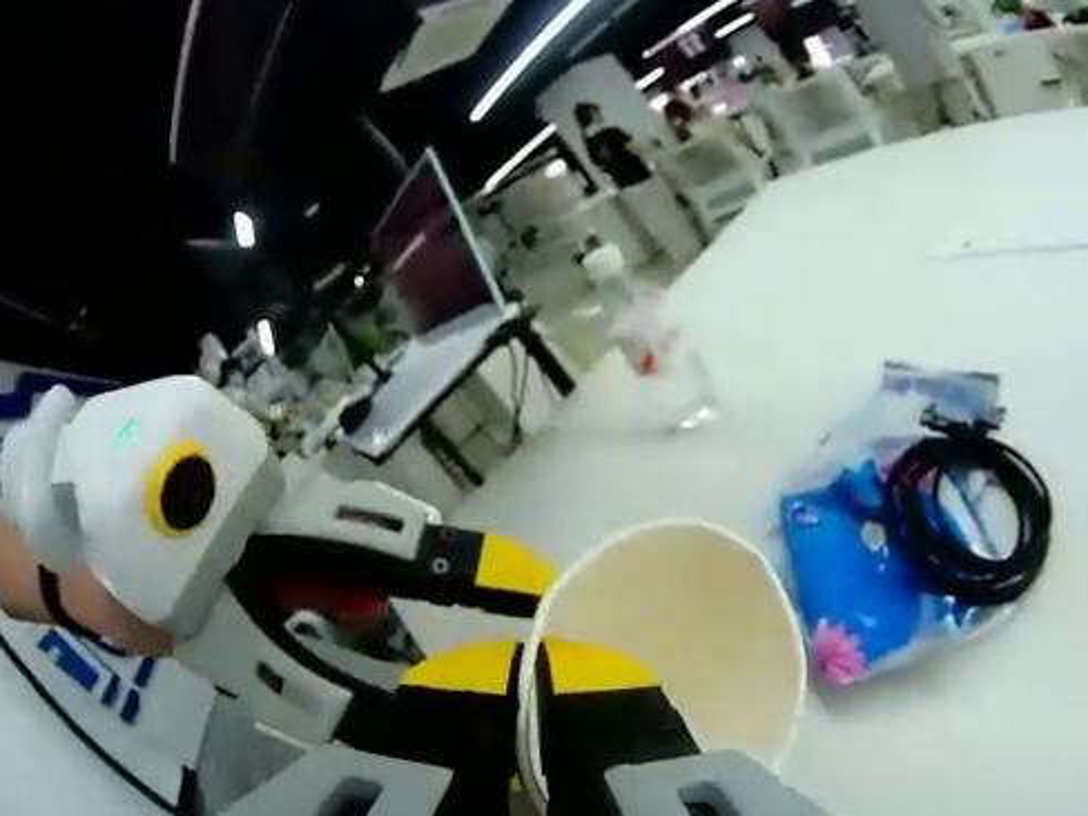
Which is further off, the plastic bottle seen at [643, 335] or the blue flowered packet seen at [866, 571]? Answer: the plastic bottle
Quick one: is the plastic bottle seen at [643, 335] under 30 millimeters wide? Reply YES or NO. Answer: NO
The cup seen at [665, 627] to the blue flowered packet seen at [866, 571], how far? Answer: about 142 millimeters
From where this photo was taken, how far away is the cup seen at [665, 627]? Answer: about 121 millimeters
